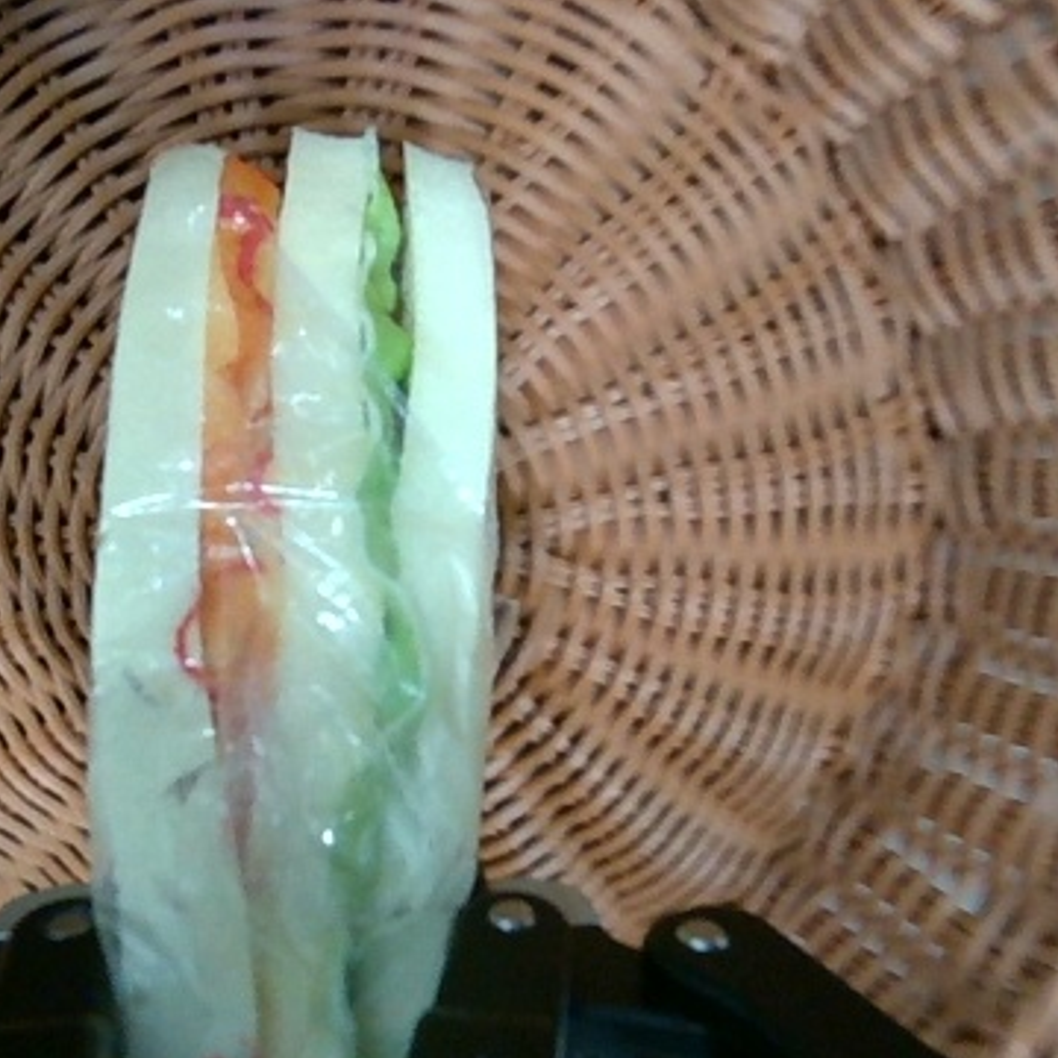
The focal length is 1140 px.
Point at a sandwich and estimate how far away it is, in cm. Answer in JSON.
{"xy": [295, 627], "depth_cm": 13.0}
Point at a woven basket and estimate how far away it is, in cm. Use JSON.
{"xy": [918, 336], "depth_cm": 20.4}
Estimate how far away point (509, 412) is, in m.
0.21
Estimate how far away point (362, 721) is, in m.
0.13
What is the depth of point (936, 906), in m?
0.20
